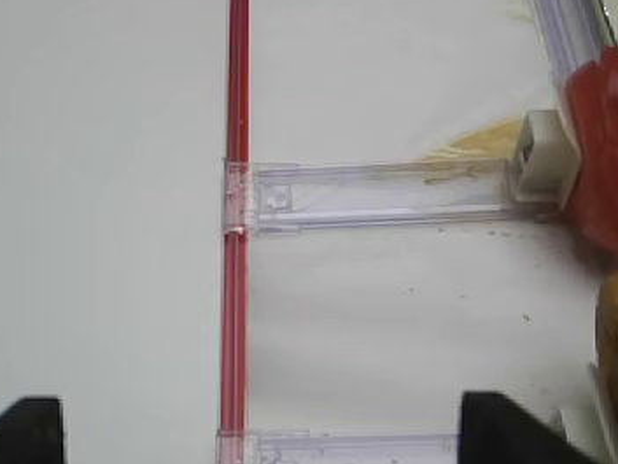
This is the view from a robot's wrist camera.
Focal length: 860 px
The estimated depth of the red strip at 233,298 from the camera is 15 inches.
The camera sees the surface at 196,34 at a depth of 19 inches.
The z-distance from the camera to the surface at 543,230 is 15 inches.
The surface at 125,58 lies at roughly 18 inches from the camera.
